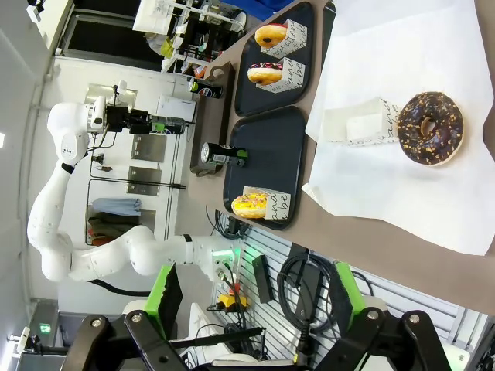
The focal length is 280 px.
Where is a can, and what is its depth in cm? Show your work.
Pixel: (213, 154)
Opposite edges: (201, 151), (247, 159)
Size in the image = √((247 − 201)² + (159 − 151)²) = 47 px
Actual size ≈ 12.2 cm
Depth = focal length × actual size / size in the image = 280 × 12.2 / 47 = 72.7 cm
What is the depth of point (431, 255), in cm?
28.9
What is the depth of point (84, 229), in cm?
394.6
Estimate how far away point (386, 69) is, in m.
0.35
